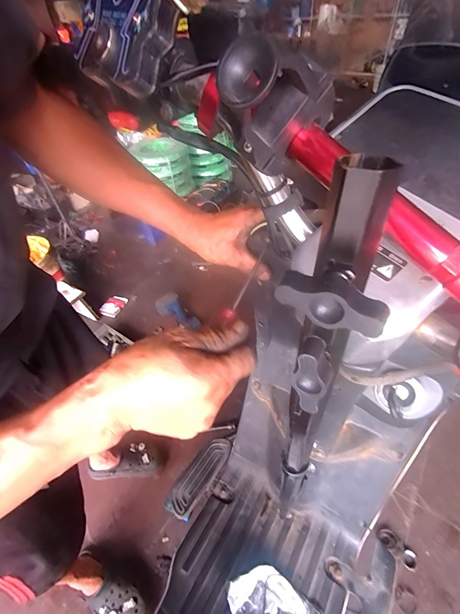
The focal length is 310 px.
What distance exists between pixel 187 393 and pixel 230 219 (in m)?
0.213

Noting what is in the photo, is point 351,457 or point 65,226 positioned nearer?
point 351,457

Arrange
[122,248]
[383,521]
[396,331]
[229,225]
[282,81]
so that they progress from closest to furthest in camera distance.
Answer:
[282,81], [396,331], [229,225], [383,521], [122,248]

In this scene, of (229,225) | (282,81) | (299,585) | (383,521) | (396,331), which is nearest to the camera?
(282,81)

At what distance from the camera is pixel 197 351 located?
0.733 feet

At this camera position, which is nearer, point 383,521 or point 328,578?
point 328,578

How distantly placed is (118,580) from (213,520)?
364 millimetres

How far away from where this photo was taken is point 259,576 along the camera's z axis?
1.898 feet

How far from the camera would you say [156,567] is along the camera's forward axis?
839 mm

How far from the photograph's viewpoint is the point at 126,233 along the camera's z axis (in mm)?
1981

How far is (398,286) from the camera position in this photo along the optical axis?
19.8cm

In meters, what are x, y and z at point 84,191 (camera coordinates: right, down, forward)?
(-0.167, -0.132, 0.355)

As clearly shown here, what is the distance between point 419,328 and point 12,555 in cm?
65.4

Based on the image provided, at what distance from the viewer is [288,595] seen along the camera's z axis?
56.9cm

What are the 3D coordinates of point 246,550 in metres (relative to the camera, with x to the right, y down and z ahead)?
(0.033, 0.487, 0.617)

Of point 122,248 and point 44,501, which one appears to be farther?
point 122,248

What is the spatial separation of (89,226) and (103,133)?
1.978 metres

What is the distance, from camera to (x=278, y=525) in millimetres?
667

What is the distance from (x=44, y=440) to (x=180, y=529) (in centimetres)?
90.4

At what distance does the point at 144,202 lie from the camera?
1.182 ft

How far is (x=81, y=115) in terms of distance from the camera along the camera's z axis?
33.0 centimetres

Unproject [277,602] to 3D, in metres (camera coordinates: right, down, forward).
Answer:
(0.088, 0.543, 0.565)

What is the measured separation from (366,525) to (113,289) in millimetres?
1550
